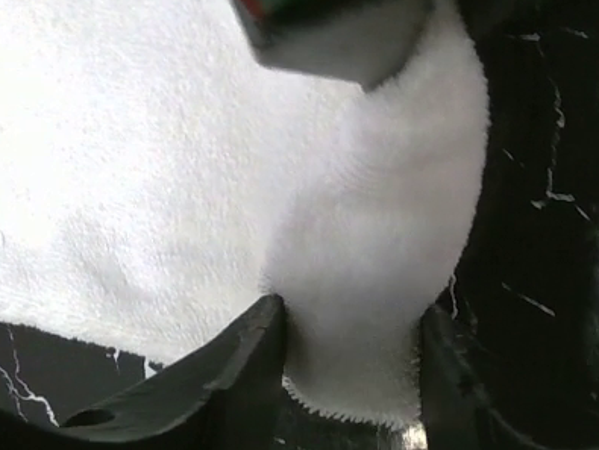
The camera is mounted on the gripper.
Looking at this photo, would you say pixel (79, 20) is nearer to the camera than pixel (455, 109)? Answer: No
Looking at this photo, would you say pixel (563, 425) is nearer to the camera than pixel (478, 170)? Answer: Yes
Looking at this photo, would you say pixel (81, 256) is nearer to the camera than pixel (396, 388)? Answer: No
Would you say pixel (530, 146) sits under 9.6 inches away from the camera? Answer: Yes
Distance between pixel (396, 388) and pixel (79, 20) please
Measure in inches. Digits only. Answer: 5.2
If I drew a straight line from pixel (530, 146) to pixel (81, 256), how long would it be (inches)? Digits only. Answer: 5.1
